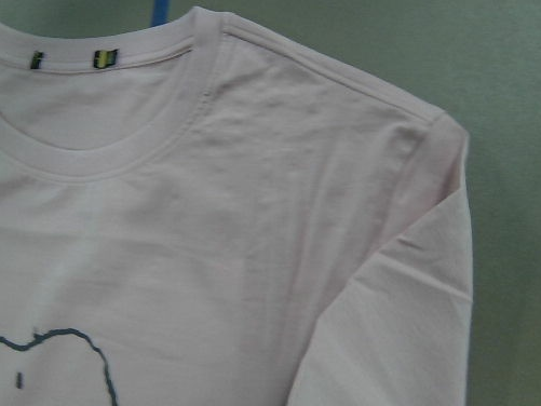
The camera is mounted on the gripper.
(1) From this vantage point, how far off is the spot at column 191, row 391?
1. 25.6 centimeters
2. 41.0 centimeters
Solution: 1
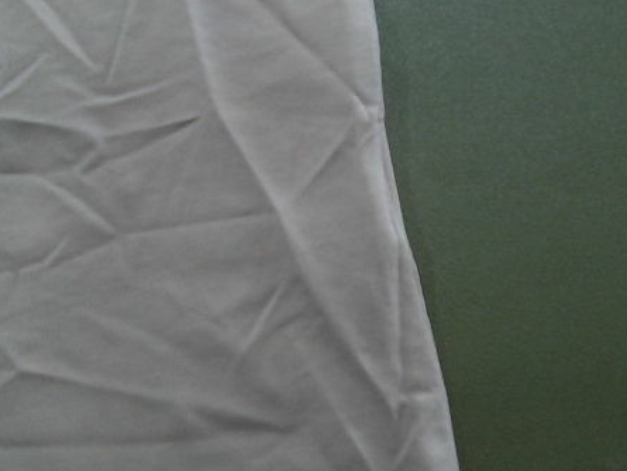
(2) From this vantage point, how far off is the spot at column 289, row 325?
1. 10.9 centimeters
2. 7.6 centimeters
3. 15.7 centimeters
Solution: 3
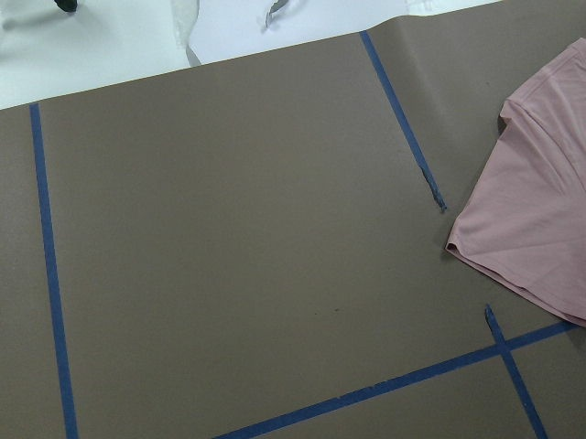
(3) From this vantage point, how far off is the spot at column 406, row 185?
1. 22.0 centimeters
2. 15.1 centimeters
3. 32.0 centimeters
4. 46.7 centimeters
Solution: 4
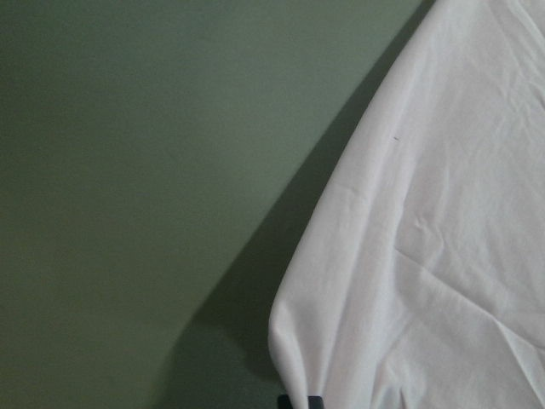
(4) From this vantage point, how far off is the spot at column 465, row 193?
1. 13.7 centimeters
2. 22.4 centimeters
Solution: 2
